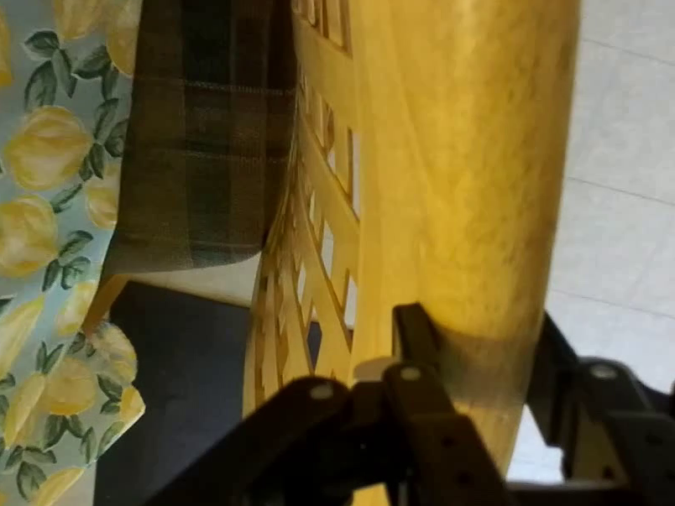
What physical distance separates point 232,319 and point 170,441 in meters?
0.389

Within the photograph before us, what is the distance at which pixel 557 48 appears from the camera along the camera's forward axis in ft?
0.411

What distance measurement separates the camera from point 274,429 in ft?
0.351

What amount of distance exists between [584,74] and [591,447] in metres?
1.135

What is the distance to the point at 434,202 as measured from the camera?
0.475ft

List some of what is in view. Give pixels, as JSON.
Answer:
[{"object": "dark plaid seat cushion", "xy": [209, 150]}]

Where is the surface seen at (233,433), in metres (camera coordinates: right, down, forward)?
(-0.018, 0.031, 0.107)

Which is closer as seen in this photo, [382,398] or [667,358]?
[382,398]

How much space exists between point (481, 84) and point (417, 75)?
1.6cm

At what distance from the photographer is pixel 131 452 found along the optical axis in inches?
59.32

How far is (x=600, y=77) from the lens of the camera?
111.1 centimetres

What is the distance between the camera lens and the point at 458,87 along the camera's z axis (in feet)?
0.428

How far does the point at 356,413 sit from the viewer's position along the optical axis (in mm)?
121

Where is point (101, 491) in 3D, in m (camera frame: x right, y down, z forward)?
(-0.599, 0.606, 1.573)

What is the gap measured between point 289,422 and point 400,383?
2.5cm

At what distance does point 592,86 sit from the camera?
3.669 ft

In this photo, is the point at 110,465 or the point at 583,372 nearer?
the point at 583,372

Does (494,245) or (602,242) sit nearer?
(494,245)
